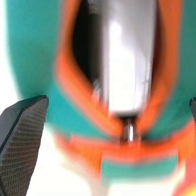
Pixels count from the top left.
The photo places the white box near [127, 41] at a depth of 8.3 cm.
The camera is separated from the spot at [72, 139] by 11.8 cm.
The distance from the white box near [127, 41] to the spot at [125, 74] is 1.4 cm.
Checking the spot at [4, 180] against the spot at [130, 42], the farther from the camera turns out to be the spot at [130, 42].
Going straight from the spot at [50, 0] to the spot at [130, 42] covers 3.4 cm.
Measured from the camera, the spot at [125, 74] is 8.9 cm away.
